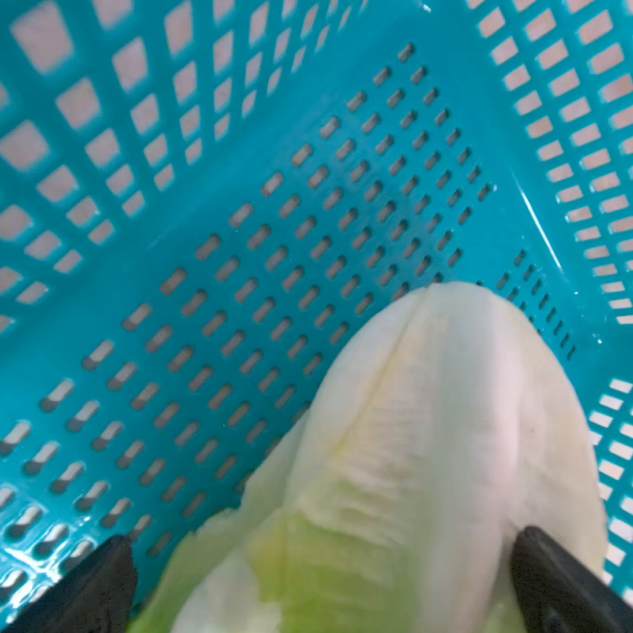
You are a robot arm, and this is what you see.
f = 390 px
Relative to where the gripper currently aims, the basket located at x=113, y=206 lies 4.9 centimeters left and 7.0 centimeters up.
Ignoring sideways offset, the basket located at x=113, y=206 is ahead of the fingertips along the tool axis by 3.5 centimeters.
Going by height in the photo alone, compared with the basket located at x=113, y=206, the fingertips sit lower.
